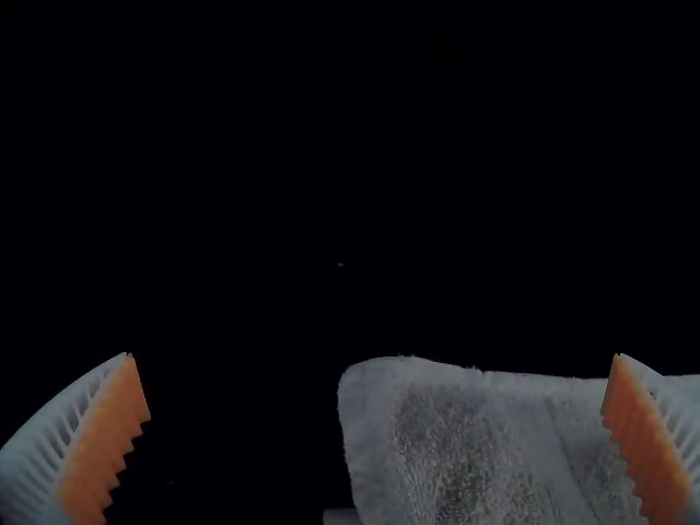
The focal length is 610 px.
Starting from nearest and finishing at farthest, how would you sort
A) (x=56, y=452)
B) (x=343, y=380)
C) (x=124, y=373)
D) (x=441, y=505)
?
(x=56, y=452)
(x=124, y=373)
(x=441, y=505)
(x=343, y=380)

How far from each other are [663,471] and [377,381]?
0.117m

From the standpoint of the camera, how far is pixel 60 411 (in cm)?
9.5

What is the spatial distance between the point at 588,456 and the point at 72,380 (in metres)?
0.193

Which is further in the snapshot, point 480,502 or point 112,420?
point 480,502

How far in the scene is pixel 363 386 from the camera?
197 mm

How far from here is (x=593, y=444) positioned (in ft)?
0.672

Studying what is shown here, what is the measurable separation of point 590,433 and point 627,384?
10.6 cm

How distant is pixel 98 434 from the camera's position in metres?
0.097

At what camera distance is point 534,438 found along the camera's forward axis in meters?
0.195

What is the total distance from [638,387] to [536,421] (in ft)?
0.329

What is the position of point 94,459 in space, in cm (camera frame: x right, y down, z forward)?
(-5.3, 3.4, 9.4)

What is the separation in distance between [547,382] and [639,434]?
4.58 inches

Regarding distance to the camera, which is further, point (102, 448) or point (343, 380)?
point (343, 380)

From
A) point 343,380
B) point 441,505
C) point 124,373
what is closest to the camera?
point 124,373

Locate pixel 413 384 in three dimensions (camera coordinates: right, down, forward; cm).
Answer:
(1.1, 3.7, 19.7)

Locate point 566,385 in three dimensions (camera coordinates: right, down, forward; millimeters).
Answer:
(71, 43, 221)

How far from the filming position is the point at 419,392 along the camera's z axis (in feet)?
0.635

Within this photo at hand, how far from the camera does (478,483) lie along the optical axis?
165 mm

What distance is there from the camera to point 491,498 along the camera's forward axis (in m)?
0.163

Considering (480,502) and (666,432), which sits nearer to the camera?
(666,432)

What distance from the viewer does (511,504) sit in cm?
16.3
